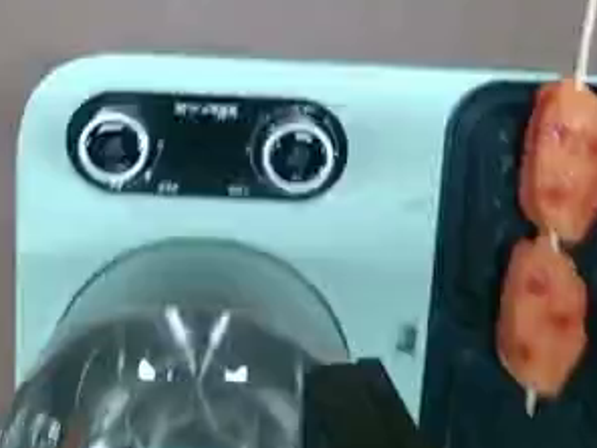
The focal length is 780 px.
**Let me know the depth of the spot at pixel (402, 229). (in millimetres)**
Roughly 387 mm from the viewpoint.

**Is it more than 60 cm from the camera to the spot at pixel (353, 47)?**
no

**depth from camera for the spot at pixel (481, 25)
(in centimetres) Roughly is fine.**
Somewhere near 42 cm.

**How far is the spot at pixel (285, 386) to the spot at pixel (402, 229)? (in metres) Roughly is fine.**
Roughly 0.12 m in a straight line.

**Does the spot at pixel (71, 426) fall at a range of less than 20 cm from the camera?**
no

